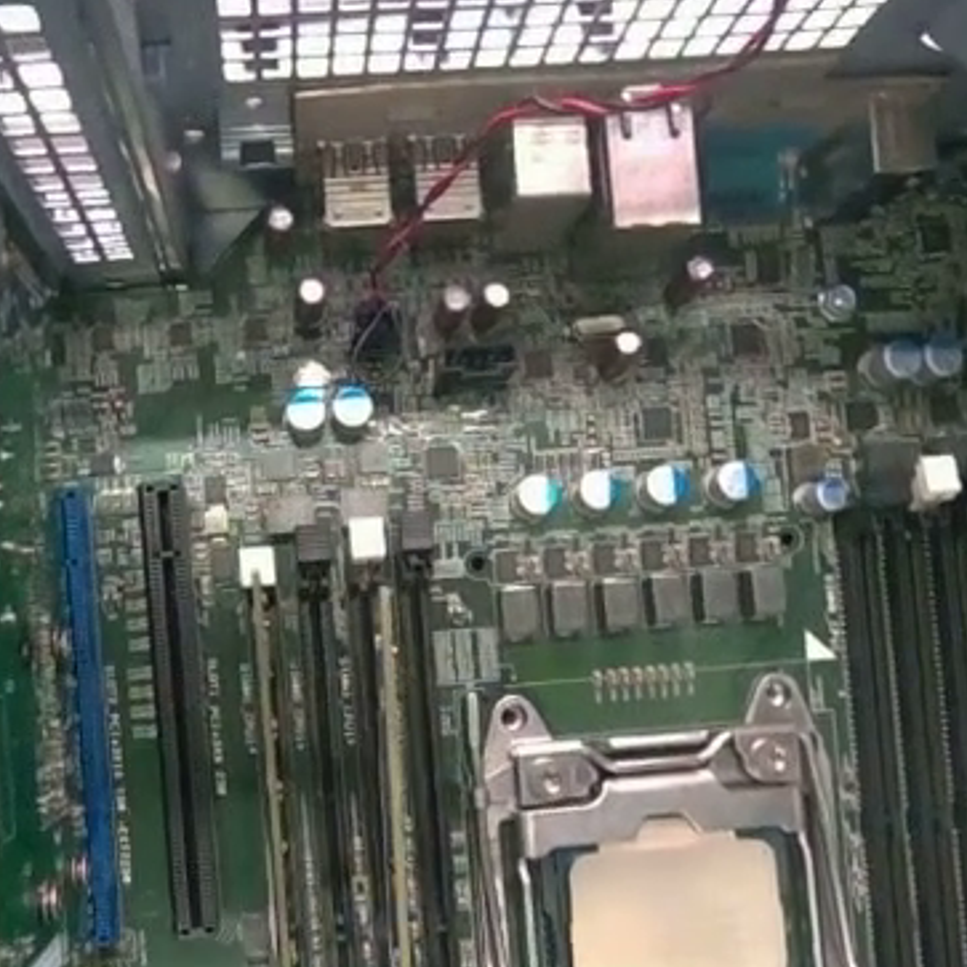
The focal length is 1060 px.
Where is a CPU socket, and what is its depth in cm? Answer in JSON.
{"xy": [667, 947], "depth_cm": 21.1}
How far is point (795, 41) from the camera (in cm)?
18.4
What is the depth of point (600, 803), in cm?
21.3
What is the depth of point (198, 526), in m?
0.217
